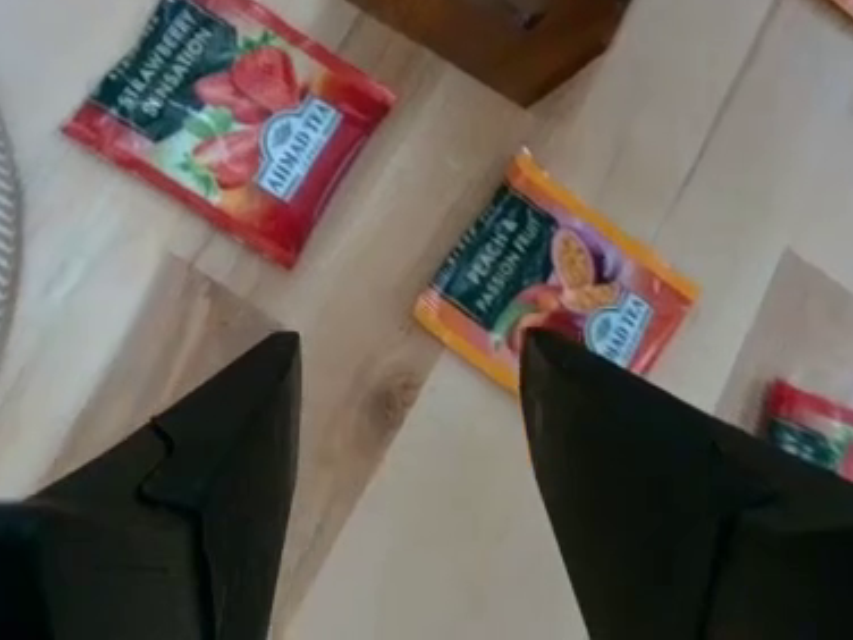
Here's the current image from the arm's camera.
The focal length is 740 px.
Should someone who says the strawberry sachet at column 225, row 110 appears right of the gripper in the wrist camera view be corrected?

yes

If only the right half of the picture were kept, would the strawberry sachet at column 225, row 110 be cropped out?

yes

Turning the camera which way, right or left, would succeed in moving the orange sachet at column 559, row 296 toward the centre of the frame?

right

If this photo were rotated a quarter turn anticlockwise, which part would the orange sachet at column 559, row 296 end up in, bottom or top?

top

